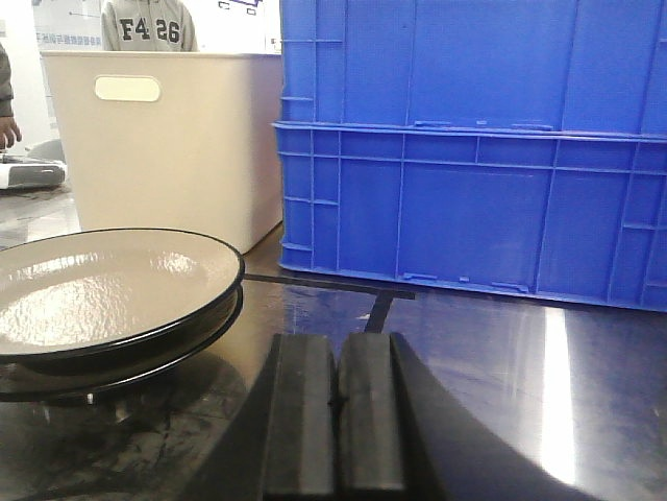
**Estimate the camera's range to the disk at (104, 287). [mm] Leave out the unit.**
416

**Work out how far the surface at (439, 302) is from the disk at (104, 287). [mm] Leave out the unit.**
309

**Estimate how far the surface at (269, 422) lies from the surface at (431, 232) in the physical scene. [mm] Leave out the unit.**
469

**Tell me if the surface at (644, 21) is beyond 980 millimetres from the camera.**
no

